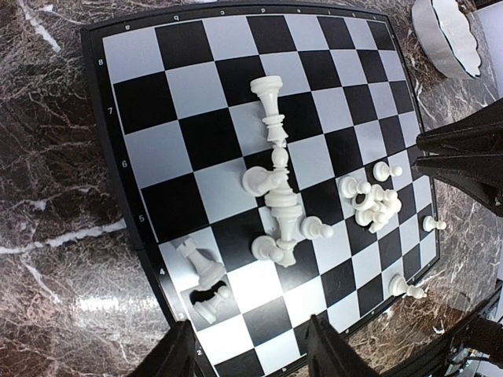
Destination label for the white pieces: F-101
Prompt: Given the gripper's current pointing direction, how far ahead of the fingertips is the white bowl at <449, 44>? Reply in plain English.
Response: Roughly 20.3 cm.

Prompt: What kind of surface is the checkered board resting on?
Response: a brown marble-patterned surface

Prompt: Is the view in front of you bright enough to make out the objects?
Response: Yes, the scene is lit well enough to see the objects clearly.

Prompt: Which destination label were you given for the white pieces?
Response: The destination label for the white pieces is F-101.

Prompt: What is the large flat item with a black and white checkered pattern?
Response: a chessboard

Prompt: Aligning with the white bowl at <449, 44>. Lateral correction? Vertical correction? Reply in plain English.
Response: Adjust 23.1 cm right and 15.2 cm up.

